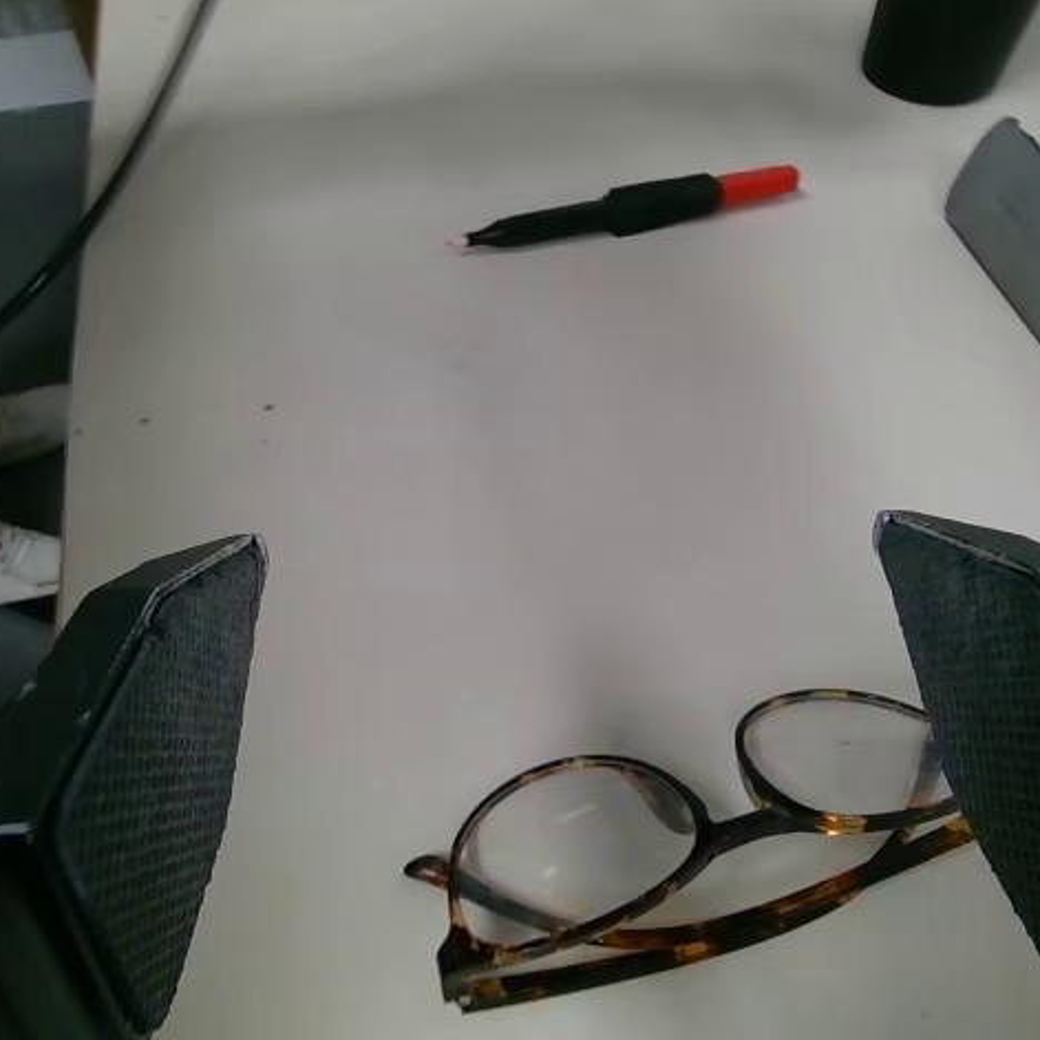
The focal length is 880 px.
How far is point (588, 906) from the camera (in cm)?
17.7
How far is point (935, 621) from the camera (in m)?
0.090
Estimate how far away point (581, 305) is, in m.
0.293
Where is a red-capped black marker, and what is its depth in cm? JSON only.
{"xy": [645, 206], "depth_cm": 31.1}
